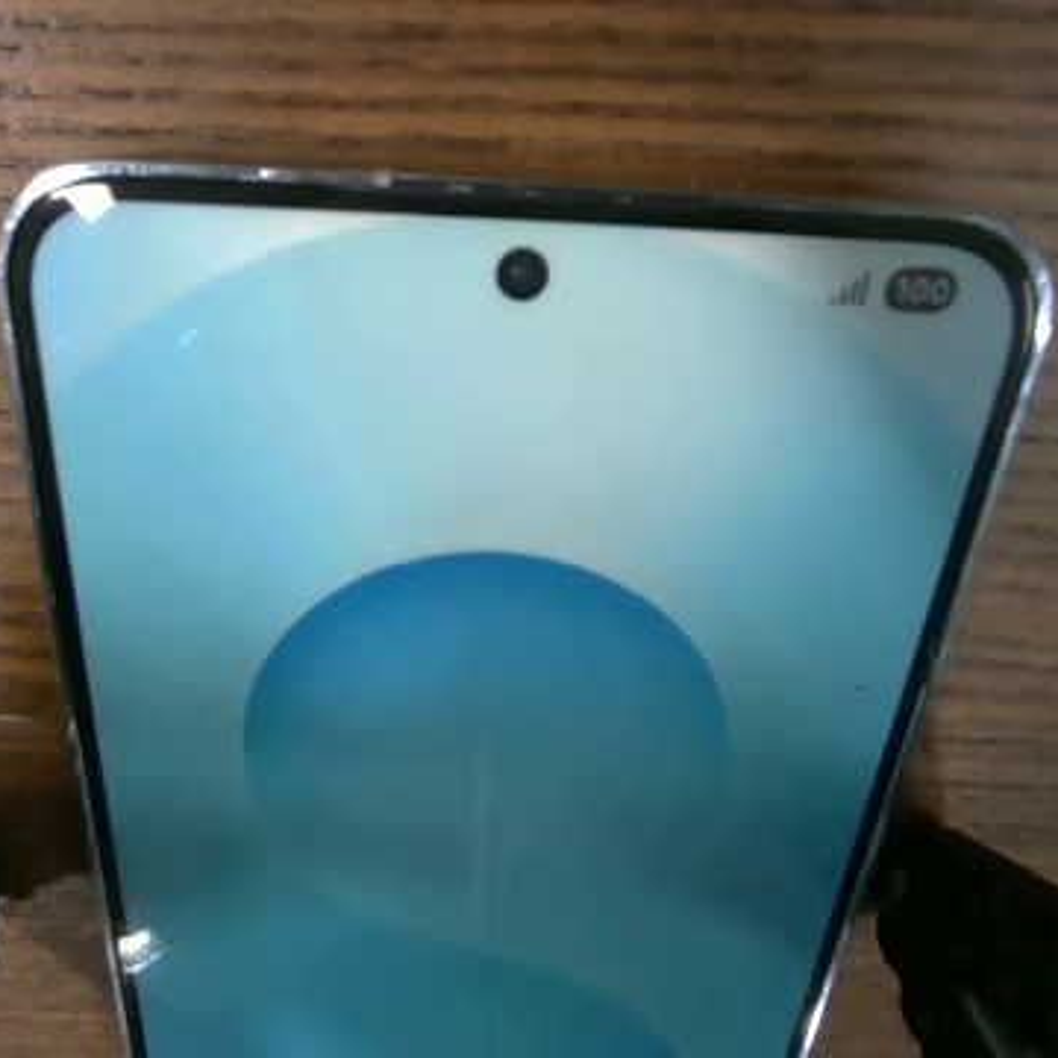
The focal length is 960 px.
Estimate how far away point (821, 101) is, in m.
0.07
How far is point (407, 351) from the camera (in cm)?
6.8
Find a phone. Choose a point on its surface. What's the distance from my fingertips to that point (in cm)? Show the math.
Where the fingertips would meet: pixel (447, 869), depth: about 9.5 cm
Phone: pixel (518, 459), depth: about 7.1 cm
Ahead = object depth - fingertip depth = 7.1 - 9.5 = -2.4 cm
Right of the fingertips: about 0.6 cm
Down from the fingertips: about -3.9 cm
Total distance = sqrt(ahead^2 + right^2 + down^2) = sqrt((-2.4)^2 + 0.6^2 + (-3.9)^2) = 4.6 cm
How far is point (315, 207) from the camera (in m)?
0.06
